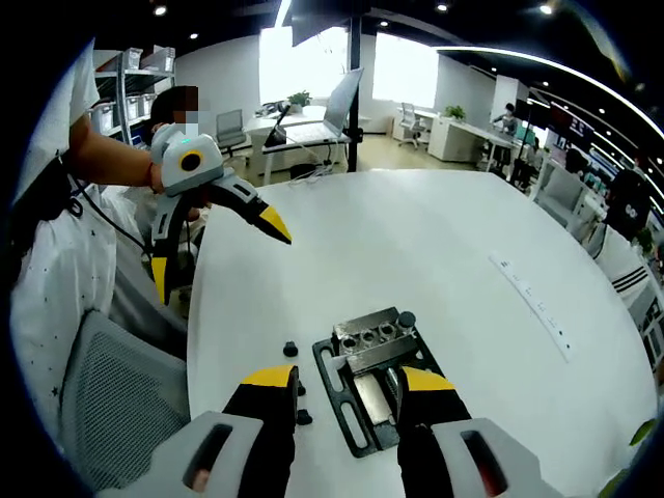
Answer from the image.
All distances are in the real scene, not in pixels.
**Determine the distance from the point at x=178, y=392 to the point at x=487, y=123.**
approx 6869 mm

**How far is it from the point at x=218, y=122 over to the point at x=386, y=448?**
That's roughly 3532 mm.

**What's the distance to the point at x=352, y=74 from the camera position?**
I'd say 540 mm.

